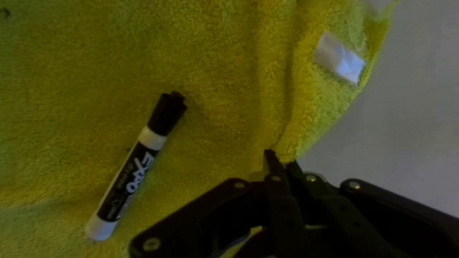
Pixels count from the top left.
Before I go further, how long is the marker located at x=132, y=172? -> About 4.6 in.
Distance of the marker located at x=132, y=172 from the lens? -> 6.8 in from the camera.
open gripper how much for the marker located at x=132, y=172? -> About 0.6 in across.
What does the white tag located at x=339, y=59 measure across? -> It's about 0.6 in across.
